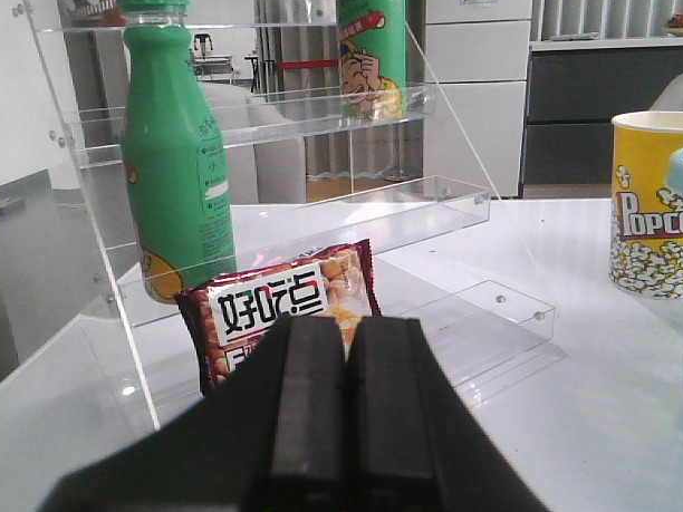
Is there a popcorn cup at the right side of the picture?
Yes, a yellow popcorn cup is at the right side.

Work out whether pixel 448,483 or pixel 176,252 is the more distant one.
pixel 176,252

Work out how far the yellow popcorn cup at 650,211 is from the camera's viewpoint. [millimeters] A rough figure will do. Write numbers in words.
five hundred thirty-four millimetres

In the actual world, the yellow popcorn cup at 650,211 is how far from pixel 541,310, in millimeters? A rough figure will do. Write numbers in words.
one hundred forty-two millimetres

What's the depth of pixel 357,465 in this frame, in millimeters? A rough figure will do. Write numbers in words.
seventy-four millimetres

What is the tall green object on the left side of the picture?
A green bottle

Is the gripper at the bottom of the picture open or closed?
The gripper is closed, with its dark fingers close together.

